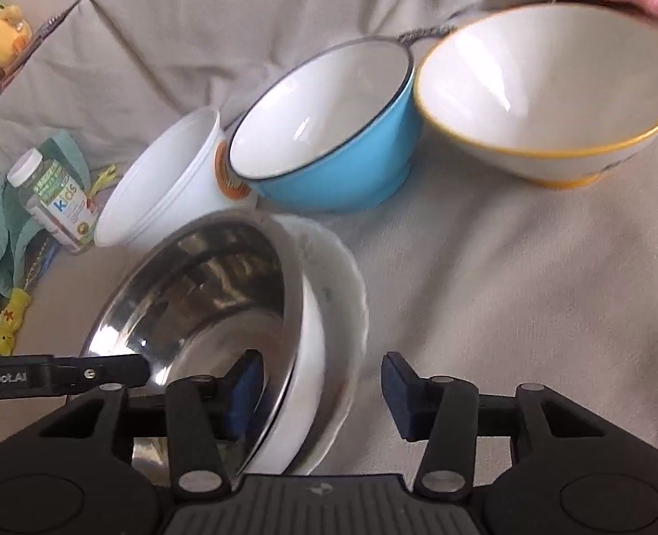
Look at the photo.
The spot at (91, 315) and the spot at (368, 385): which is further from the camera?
spot at (91, 315)
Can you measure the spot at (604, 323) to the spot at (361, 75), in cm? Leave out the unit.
22.4
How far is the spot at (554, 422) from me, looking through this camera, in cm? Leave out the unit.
7.4
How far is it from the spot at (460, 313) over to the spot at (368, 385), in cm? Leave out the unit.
5.7
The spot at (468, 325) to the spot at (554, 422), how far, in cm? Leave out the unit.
11.8
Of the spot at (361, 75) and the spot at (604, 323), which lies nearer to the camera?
spot at (604, 323)
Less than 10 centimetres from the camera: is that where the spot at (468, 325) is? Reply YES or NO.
NO
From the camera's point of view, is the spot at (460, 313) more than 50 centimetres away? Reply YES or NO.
NO
